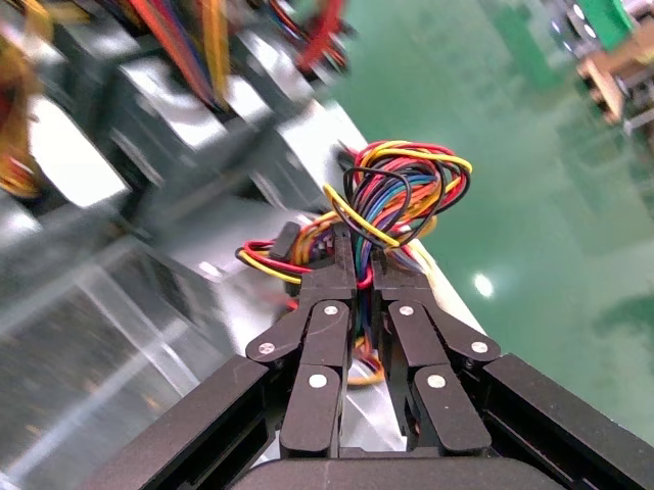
Q: Need depth of the spot at pixel [191, 90] from the camera.
A: 0.314 m
Q: depth of the spot at pixel [31, 30]
A: 0.256 m
Q: quick check: the spot at pixel [246, 362] or the spot at pixel [84, 72] closer to cam?
A: the spot at pixel [246, 362]
Q: Which has the larger distance to the camera, the spot at pixel [54, 119] or the spot at pixel [232, 197]?
A: the spot at pixel [232, 197]
Q: Range to the spot at pixel [137, 181]?
A: 0.349 m
Q: I need the actual distance from the spot at pixel [84, 72] to the spot at pixel [54, 119], not the on-screen one.
A: 0.056 m
